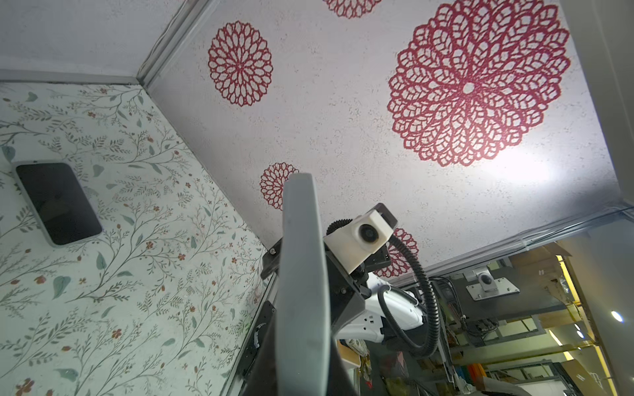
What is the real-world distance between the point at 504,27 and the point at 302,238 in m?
0.746

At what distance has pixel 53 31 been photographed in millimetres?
456

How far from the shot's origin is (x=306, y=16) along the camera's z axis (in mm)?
584

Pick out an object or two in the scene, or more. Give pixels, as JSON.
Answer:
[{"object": "grey band", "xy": [301, 291]}]

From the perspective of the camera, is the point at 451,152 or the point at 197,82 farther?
the point at 197,82

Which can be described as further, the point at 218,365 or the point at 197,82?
the point at 197,82

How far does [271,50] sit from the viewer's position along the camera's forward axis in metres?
0.633

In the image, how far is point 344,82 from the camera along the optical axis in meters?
0.621

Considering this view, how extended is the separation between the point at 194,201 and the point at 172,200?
66 millimetres

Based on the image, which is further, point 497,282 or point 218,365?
point 497,282

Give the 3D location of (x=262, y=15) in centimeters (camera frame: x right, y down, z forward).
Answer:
(-9.8, -46.2, 60.5)

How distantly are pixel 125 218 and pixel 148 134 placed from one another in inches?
10.25

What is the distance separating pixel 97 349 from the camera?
0.357 metres

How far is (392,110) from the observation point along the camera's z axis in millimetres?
620

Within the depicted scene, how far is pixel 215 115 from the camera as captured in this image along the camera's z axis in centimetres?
74.5

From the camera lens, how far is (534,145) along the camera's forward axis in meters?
0.579

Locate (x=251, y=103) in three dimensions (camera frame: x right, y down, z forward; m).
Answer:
(-0.148, -0.275, 0.703)

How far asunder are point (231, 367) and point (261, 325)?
120 mm
